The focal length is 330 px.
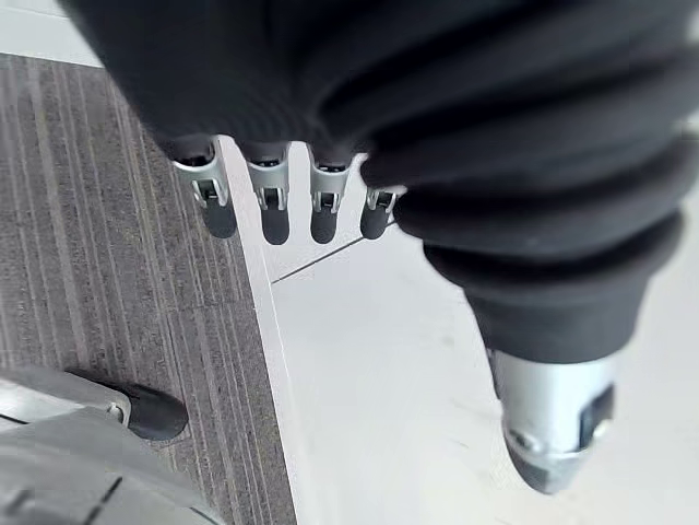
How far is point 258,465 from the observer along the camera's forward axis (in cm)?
61.6

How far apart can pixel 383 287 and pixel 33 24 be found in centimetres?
61.0

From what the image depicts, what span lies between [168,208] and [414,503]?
592 mm

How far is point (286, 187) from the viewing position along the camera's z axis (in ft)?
0.501

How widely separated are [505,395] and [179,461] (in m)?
0.623

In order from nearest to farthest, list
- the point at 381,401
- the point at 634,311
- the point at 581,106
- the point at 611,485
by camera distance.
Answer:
the point at 581,106, the point at 634,311, the point at 611,485, the point at 381,401

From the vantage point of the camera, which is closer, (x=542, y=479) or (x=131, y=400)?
(x=542, y=479)

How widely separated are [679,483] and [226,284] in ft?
2.088

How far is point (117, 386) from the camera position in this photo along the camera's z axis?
51.0 cm

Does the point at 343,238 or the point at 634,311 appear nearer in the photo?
the point at 634,311

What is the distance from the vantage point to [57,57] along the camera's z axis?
51.8 cm

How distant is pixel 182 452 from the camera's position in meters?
0.547

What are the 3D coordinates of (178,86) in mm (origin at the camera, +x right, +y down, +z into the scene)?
(-33, -34, 62)

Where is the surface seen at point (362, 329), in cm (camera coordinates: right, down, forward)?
(0.6, 7.2, 39.7)

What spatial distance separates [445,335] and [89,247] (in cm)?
55.4

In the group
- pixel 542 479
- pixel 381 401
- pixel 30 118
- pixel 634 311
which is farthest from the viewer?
pixel 30 118

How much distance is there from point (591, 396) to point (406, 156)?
2.86 inches

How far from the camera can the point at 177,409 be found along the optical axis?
54.6 centimetres

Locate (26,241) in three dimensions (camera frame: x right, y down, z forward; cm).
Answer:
(-47.6, -4.0, 47.5)

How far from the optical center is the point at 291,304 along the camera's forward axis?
21.20 inches

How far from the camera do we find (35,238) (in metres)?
0.482

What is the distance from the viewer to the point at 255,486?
0.608 meters

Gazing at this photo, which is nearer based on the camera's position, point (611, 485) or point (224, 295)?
point (611, 485)
